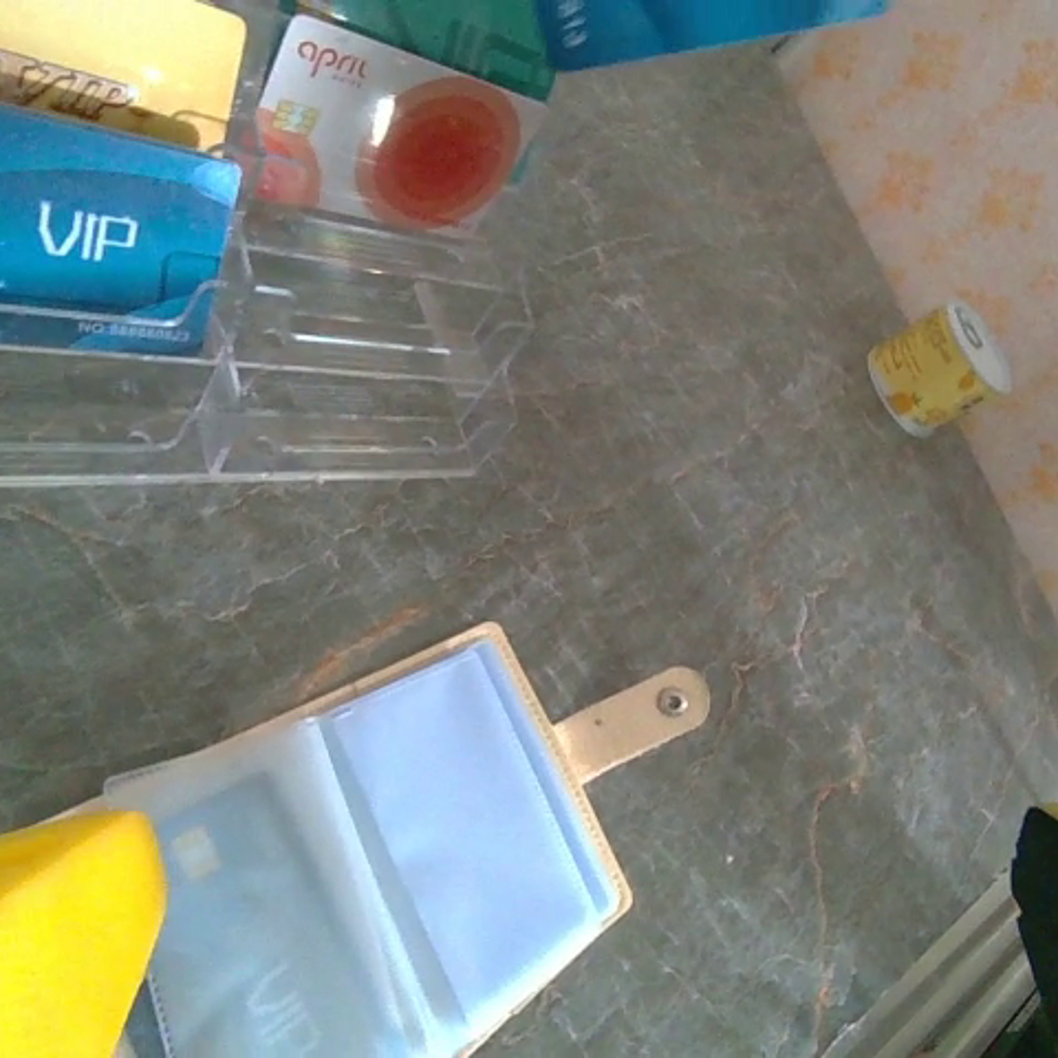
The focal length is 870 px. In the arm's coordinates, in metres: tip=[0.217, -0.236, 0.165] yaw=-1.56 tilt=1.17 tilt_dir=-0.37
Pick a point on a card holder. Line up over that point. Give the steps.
Card holder: pixel (408, 816)
Spot straight below the gripper: (141, 971)
Gap right in the image ≈ 0.059 m
Gap up in the image ≈ 0.043 m
Image right, in the arm's axes = (cos(yaw), sin(yaw)) = (cos(-1.56), sin(-1.56)) = (0.011, -1.000)
Image up, in the arm's axes = (-sin(yaw), cos(yaw)) = (1.000, 0.011)
Move = gap right * image right + gap up * image up = 0.059 * (0.011, -1.000) + 0.043 * (1.000, 0.011) = (0.044, -0.059) m
New position = tip + move = (0.217, -0.236) + (0.044, -0.059) = (0.261, -0.295) m
Distance to move = sqrt(0.044^2 + (-0.059)^2) = 0.074 m
Already lined up (within 0.02 m)? 0.074 >= 0.02, so no
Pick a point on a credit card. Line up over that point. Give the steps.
Credit card: pixel (12, 208)
Spot straight below the gripper: (141, 971)
Gap right in the image ≈ -0.081 m
Gap up in the image ≈ 0.143 m
Image right, in the arm's axes = (cos(yaw), sin(yaw)) = (cos(-1.56), sin(-1.56)) = (0.011, -1.000)
Image up, in the arm's axes = (-sin(yaw), cos(yaw)) = (1.000, 0.011)
Move = gap right * image right + gap up * image up = -0.081 * (0.011, -1.000) + 0.143 * (1.000, 0.011) = (0.142, 0.083) m
New position = tip + move = (0.217, -0.236) + (0.142, 0.083) = (0.359, -0.153) m
Distance to move = sqrt(0.142^2 + 0.083^2) = 0.164 m
Already lined up (within 0.02 m)? 0.164 >= 0.02, so no
